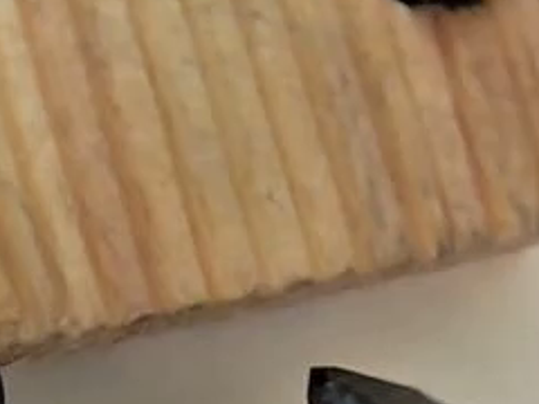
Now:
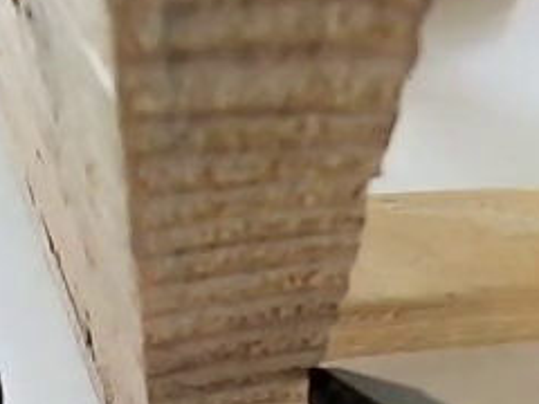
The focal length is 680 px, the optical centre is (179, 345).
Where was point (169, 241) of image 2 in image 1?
moved
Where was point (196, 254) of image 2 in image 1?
moved
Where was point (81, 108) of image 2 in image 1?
moved
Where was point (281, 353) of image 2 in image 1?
moved
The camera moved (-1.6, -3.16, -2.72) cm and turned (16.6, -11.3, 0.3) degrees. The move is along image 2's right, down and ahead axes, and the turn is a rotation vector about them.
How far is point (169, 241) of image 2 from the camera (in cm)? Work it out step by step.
Same point in image 1: it moved, so can't triangulate
Depth: about 6.8 cm
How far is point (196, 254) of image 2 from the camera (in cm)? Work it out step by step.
Same point in image 1: it moved, so can't triangulate
Depth: about 7.1 cm
